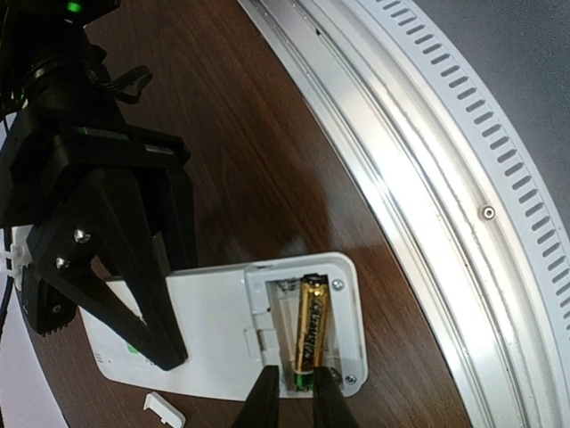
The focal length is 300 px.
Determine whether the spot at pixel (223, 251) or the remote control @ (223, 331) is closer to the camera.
the remote control @ (223, 331)
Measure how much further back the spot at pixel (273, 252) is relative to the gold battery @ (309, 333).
14.2 cm
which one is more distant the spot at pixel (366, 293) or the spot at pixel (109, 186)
the spot at pixel (366, 293)
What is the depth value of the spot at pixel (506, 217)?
17.8 cm
